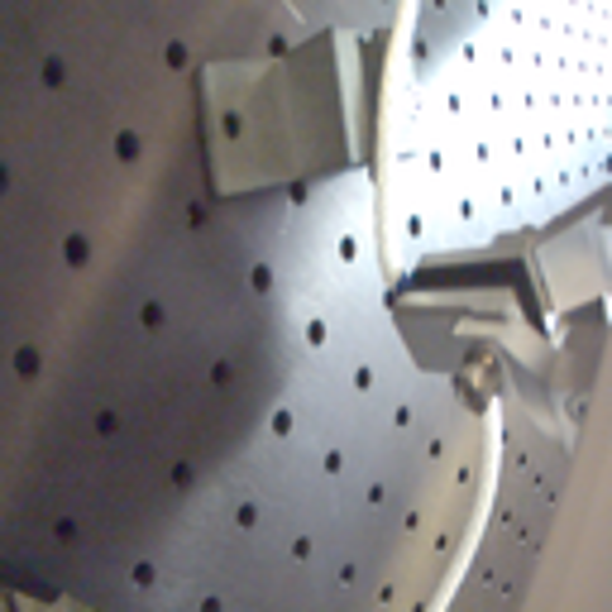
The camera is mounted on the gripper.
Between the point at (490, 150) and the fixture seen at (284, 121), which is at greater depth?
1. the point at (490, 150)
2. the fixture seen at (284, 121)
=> 1.
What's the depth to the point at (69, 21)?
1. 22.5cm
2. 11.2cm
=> 2.
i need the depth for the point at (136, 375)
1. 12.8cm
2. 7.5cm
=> 1.
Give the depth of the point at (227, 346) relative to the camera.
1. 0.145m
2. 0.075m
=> 1.
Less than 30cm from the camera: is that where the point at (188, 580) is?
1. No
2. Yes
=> 2.
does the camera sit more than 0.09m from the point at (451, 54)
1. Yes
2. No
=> 1.
